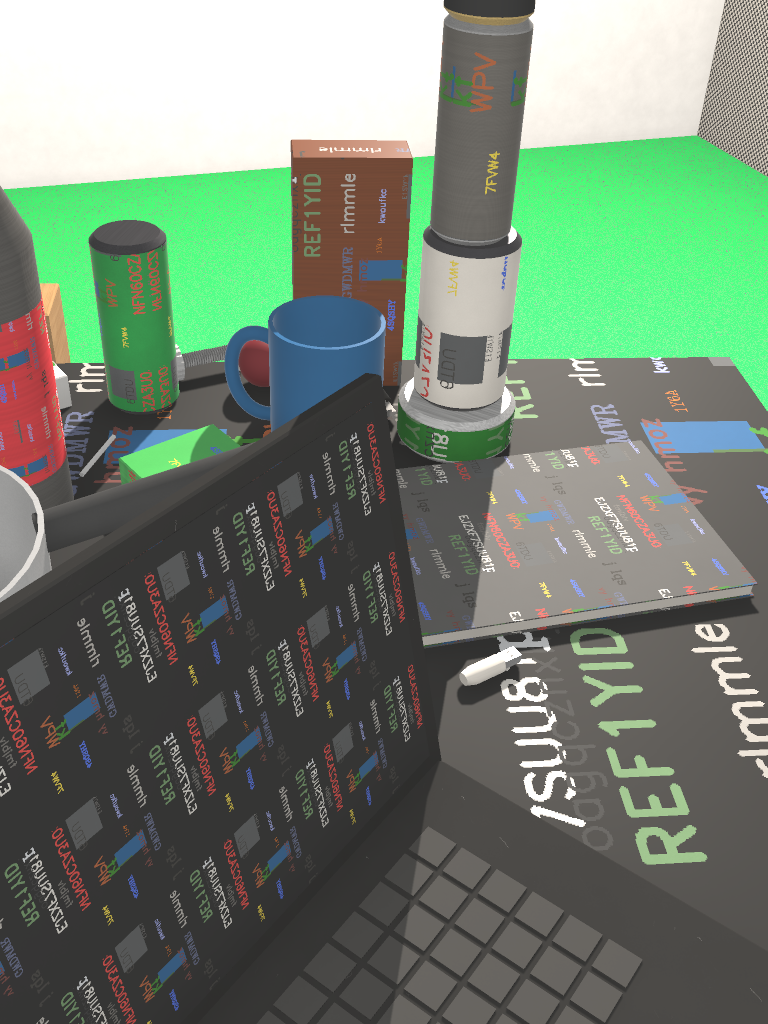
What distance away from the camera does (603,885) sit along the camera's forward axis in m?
0.50

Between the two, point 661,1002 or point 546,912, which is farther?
point 546,912

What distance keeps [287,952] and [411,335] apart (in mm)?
2528

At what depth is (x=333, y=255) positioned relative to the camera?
0.80 m

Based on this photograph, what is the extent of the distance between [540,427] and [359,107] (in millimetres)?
3312

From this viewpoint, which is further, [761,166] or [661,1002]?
[761,166]

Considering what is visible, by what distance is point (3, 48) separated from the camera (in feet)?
11.07

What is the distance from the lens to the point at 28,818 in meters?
0.35

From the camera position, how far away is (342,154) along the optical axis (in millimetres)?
764

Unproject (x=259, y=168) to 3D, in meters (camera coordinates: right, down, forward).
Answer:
(-0.437, -1.207, 3.857)

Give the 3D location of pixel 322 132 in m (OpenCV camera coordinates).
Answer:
(-0.216, -1.333, 3.856)

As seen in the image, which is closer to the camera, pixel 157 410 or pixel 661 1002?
pixel 661 1002

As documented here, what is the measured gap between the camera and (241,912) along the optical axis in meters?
0.45

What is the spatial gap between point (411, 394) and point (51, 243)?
2.78 meters

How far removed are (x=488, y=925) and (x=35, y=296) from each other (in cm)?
41.8

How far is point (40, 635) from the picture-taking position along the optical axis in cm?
34.0

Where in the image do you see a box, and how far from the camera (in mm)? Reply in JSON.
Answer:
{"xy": [354, 228], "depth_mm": 790}

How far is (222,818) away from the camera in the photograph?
1.398 ft
